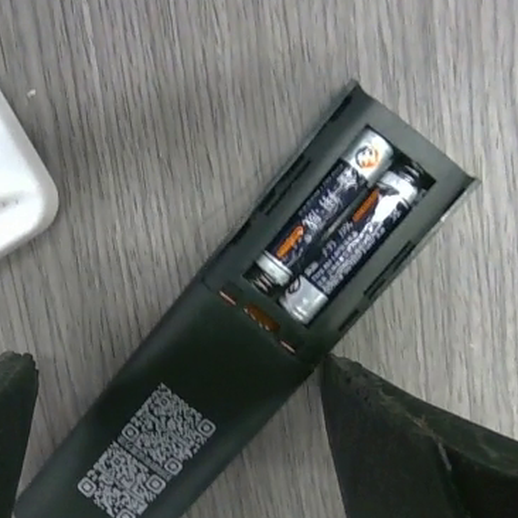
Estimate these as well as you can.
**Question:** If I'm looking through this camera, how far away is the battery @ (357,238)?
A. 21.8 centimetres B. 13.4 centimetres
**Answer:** B.

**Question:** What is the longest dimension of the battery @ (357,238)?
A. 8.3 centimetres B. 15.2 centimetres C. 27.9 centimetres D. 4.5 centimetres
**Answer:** D.

